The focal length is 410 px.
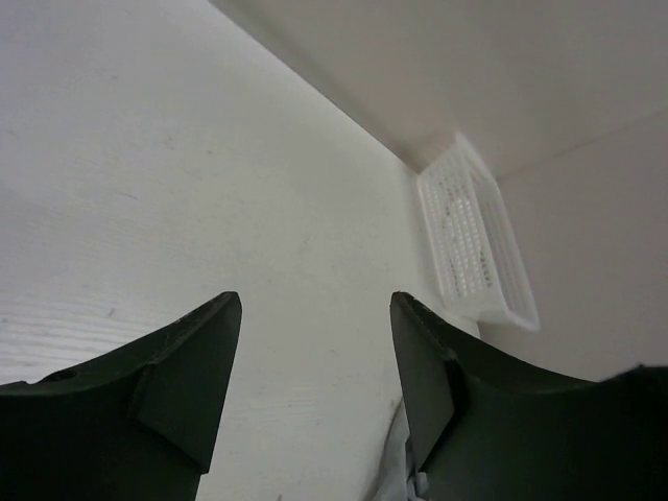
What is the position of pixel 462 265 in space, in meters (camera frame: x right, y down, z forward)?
(0.224, 0.015, 0.667)

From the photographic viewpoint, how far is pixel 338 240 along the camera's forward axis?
1.618ft

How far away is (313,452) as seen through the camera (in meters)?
0.35

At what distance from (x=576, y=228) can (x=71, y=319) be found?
845 mm

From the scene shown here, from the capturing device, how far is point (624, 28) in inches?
21.89

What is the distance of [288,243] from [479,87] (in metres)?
0.44

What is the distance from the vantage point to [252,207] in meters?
0.39

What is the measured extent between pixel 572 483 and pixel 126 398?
0.07 m

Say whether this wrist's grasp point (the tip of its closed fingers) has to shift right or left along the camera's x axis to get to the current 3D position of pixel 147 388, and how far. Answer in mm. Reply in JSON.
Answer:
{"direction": "left", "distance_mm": 29}

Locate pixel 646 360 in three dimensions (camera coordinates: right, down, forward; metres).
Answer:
(0.534, 0.174, 0.671)

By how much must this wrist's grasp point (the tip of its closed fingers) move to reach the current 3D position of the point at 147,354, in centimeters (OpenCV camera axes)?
(-3.4, 0.5, -6.1)

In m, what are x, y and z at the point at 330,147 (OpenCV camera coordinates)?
(0.006, -0.147, 0.551)

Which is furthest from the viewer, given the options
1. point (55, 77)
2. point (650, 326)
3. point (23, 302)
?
point (650, 326)

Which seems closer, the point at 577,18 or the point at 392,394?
the point at 392,394

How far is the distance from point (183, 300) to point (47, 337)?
91 mm

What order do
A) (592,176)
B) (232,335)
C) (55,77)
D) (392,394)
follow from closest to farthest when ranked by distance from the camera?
1. (232,335)
2. (55,77)
3. (392,394)
4. (592,176)

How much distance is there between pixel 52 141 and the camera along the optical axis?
0.849 ft

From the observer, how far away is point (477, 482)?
0.07 m

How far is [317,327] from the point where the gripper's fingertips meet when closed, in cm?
26.6

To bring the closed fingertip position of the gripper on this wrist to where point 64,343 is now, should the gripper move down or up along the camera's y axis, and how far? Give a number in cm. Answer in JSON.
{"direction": "down", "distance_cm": 3.3}

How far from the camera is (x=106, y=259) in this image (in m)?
0.26

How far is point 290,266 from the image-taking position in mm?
406

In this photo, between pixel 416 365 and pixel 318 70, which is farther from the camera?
pixel 318 70

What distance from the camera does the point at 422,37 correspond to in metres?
0.54

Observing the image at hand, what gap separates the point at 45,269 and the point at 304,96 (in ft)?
1.31

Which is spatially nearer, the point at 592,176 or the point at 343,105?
the point at 343,105

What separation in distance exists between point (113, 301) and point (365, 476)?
29.1cm
